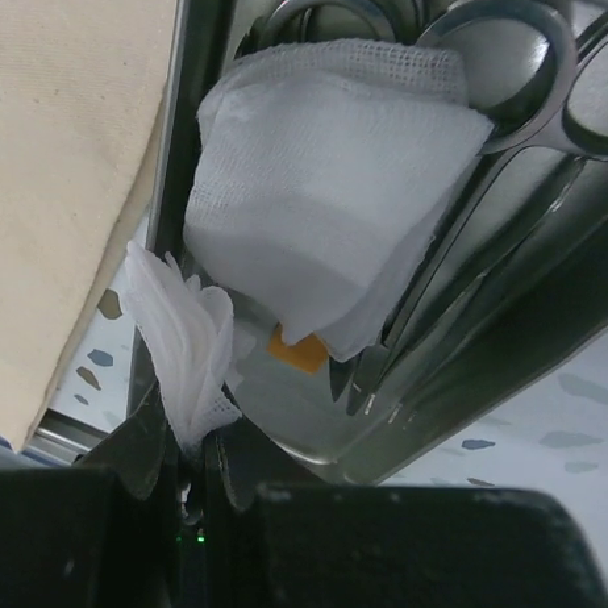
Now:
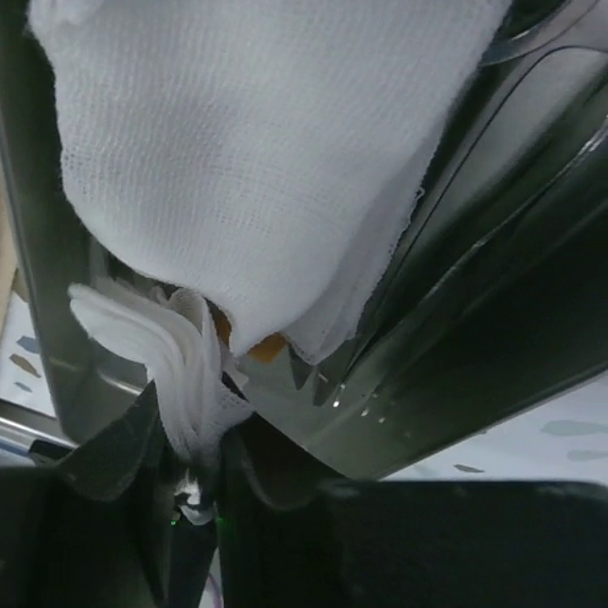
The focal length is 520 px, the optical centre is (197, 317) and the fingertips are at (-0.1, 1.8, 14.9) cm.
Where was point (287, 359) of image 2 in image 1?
[327, 371]
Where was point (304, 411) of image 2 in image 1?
[338, 421]
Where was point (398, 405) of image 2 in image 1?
[420, 411]
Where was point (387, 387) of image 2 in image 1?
[411, 397]
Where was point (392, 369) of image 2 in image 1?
[417, 380]
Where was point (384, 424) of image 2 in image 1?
[408, 427]
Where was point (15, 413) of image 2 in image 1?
[63, 428]
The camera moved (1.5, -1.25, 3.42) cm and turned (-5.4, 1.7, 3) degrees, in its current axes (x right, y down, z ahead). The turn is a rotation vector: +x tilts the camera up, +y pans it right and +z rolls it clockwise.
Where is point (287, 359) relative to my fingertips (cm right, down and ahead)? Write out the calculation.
Same point in image 1: (327, 371)
Lens distortion: small
Corrected for the turn = (327, 371) rotated by (5.4, -1.7, -3) degrees = (311, 315)
Disparity in y = 315 - 359 = -44 px
Pixels from centre = 315 - 317 = -2 px
Depth = (focal length * move down - pixels from centre * move ahead) / disparity = (520 * (-1.25) - (-2) * 3.42) / (-44) = (-650 - (-6.84)) / (-44) = -643.16 / (-44) = 14.6 cm
Right of the camera = (x - centre x) * depth / focal length = (287 - 197) * 14.6 / 520 = 2.5 cm
Down from the camera = (y - centre y) * depth / focal length = (359 - 317) * 14.6 / 520 = 1.2 cm
From the fingertips = (right, down, depth) - fingertips = (2.5, 1.2, 14.6) - (-0.1, 1.8, 14.9) = (2.6, -0.6, -0.3) cm
Between the fingers? maybe
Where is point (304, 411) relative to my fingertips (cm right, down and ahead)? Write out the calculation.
Same point in image 1: (338, 421)
Lens distortion: small
Corrected for the turn = (338, 421) rotated by (5.4, -1.7, -3) degrees = (324, 363)
Disparity in y = 363 - 411 = -48 px
Pixels from centre = 363 - 317 = 46 px
Depth = (focal length * move down - pixels from centre * move ahead) / disparity = (520 * (-1.25) - 46 * 3.42) / (-48) = (-650 - 157.32) / (-48) = -807.32 / (-48) = 16.8 cm
Right of the camera = (x - centre x) * depth / focal length = (304 - 197) * 16.8 / 520 = 3.5 cm
Down from the camera = (y - centre y) * depth / focal length = (411 - 317) * 16.8 / 520 = 3.0 cm
From the fingertips = (right, down, depth) - fingertips = (3.5, 3.0, 16.8) - (-0.1, 1.8, 14.9) = (3.6, 1.2, 1.9) cm
Between the fingers? no
